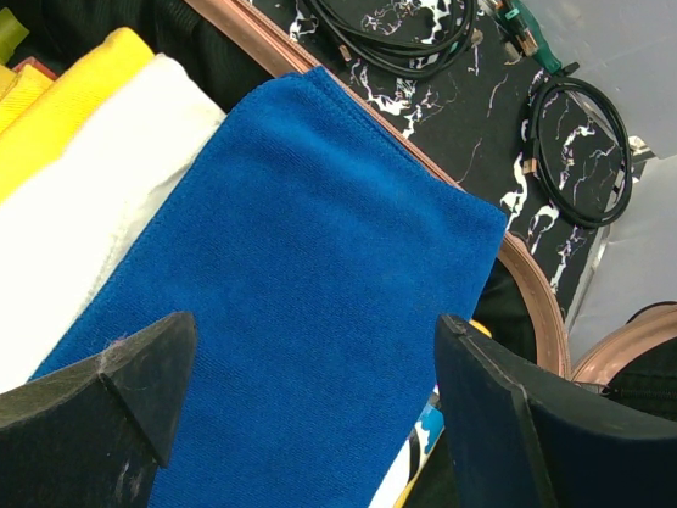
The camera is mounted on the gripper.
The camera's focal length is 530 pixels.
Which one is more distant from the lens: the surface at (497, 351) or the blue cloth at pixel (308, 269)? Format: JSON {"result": "blue cloth at pixel (308, 269)"}
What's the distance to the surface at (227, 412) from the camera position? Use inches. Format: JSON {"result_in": 8.7}
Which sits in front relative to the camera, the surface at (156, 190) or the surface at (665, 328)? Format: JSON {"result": "surface at (156, 190)"}
